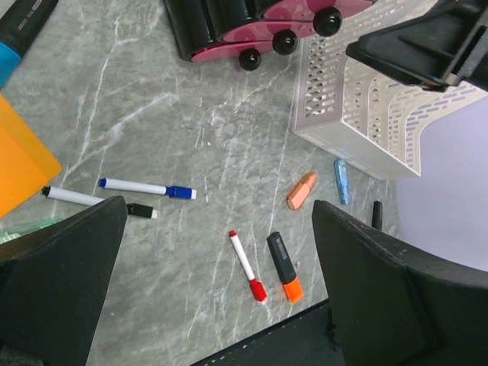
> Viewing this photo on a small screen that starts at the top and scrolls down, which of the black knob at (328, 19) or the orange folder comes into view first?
the black knob
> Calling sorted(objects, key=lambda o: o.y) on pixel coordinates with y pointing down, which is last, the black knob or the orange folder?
the orange folder
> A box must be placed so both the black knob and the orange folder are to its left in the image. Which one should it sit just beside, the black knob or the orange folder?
the black knob
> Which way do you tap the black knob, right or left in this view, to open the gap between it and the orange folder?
right
